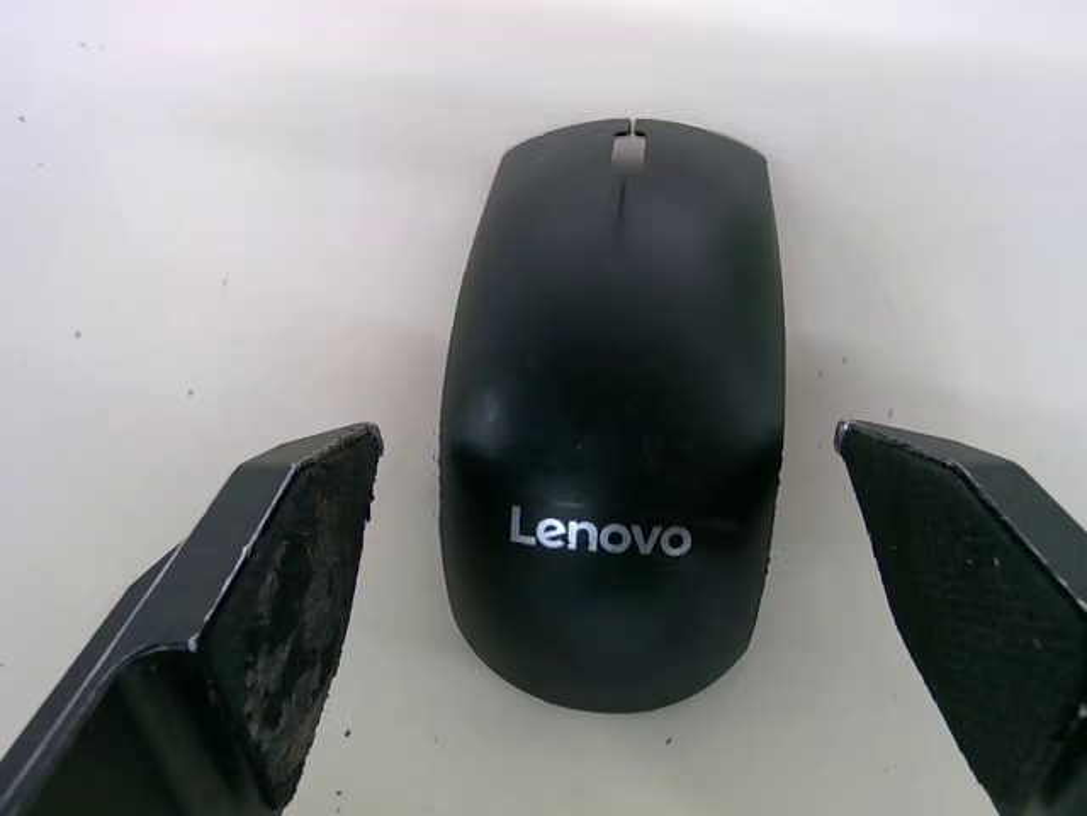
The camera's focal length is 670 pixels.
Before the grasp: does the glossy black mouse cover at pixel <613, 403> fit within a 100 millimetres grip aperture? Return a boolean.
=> True
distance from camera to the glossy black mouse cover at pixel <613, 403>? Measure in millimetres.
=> 96 millimetres
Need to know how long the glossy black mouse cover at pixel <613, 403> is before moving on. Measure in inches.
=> 4 inches
